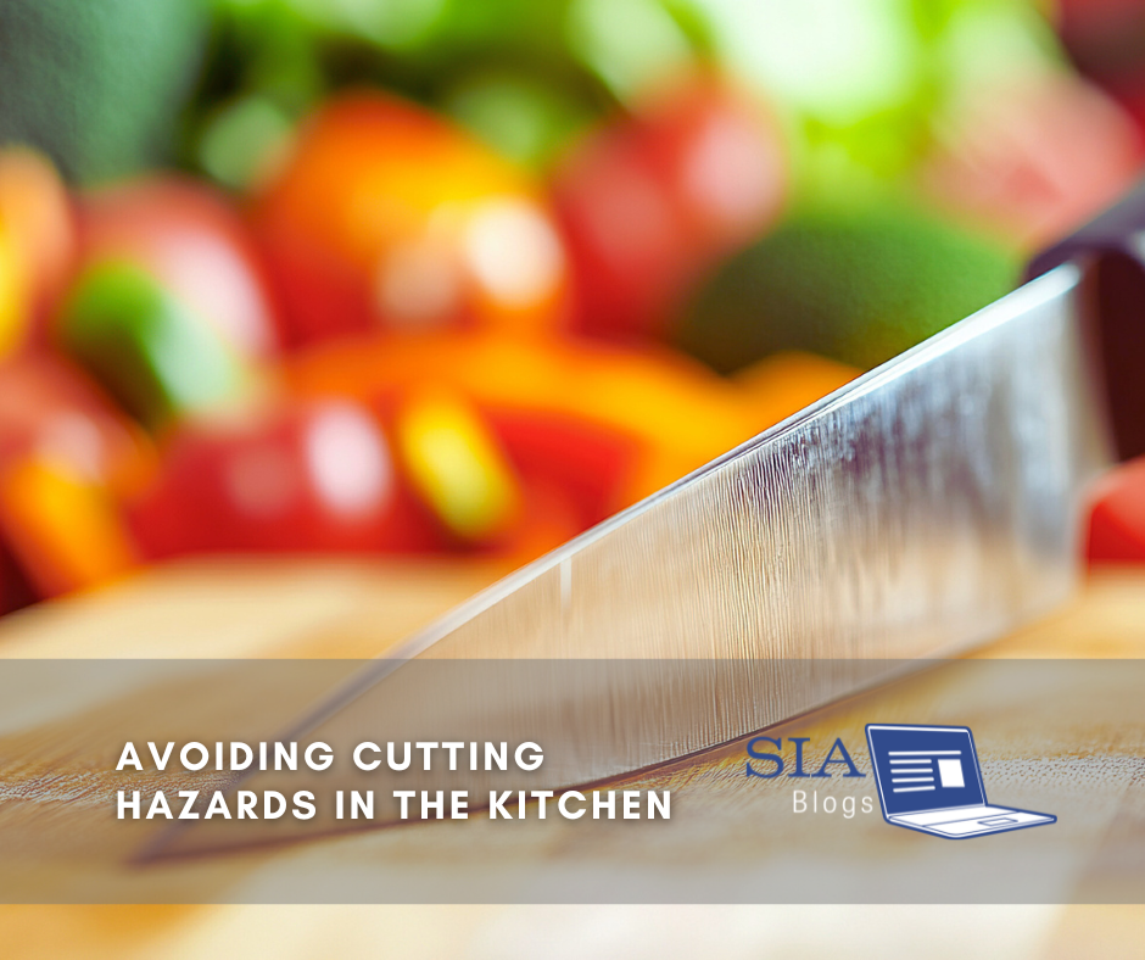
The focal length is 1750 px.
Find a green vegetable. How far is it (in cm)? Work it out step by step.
Pixel: (844, 286)
Edge pixels: (676, 330), (1012, 255)
Apparent size = sqrt((1012 - 676)**2 + (330 - 255)**2) = 344 px
Physical size ~ 8.7 cm
Depth = focal length * physical size / apparent size = 1750 * 8.7 / 344 = 44.3 cm
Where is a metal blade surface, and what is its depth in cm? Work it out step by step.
Pixel: (763, 573)
Edge pixels: (163, 850), (1099, 405)
Apparent size = sqrt((1099 - 163)**2 + (850 - 405)**2) = 1036 px
Physical size ~ 14.8 cm
Depth = focal length * physical size / apparent size = 1750 * 14.8 / 1036 = 25.0 cm
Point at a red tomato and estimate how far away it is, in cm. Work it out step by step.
Pixel: (283, 487)
Edge pixels: (132, 509), (402, 485)
Apparent size = sqrt((402 - 132)**2 + (509 - 485)**2) = 271 px
Physical size ~ 5.9 cm
Depth = focal length * physical size / apparent size = 1750 * 5.9 / 271 = 38.1 cm
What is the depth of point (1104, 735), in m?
0.255
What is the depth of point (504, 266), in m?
0.481
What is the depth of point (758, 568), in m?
0.248
